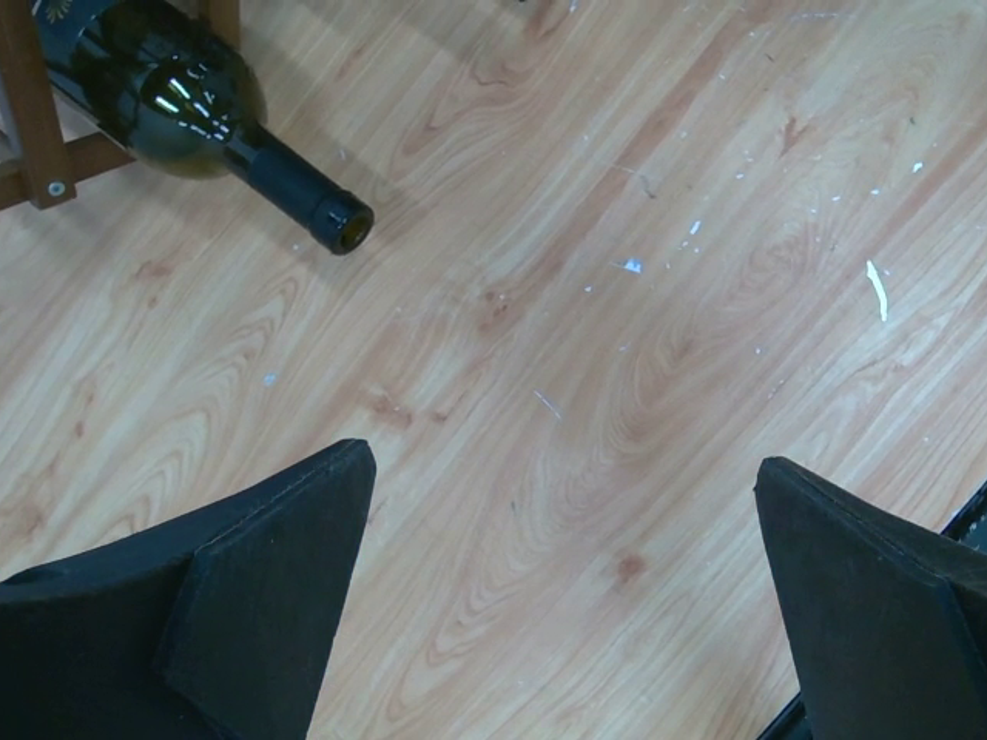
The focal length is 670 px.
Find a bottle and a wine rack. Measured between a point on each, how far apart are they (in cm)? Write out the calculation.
Bottle: pixel (151, 76), depth ≈ 31.2 cm
Wine rack: pixel (47, 162), depth ≈ 32.8 cm
Difference across the image ≈ 7.2 cm
Depth difference = 32.8 - 31.2 = 1.6 cm
Straight-line distance = √(difference across the image² + depth difference²) = √(7.2² + 1.6²) = 7.4 cm
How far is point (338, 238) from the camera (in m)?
0.317
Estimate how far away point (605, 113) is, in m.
0.388
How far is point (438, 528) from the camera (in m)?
0.396
